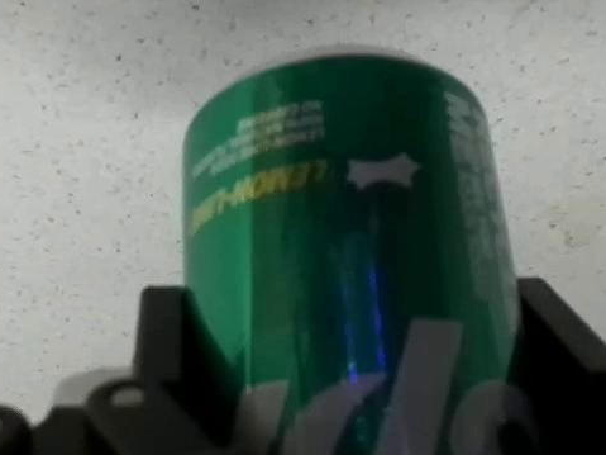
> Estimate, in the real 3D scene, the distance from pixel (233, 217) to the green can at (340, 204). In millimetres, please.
~18 millimetres
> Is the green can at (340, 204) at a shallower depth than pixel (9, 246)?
yes
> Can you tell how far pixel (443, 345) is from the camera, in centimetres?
~13.6 centimetres
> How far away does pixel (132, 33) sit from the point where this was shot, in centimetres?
~31.7 centimetres
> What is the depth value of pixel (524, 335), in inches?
~6.1 inches
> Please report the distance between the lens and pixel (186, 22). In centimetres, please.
~31.6 centimetres
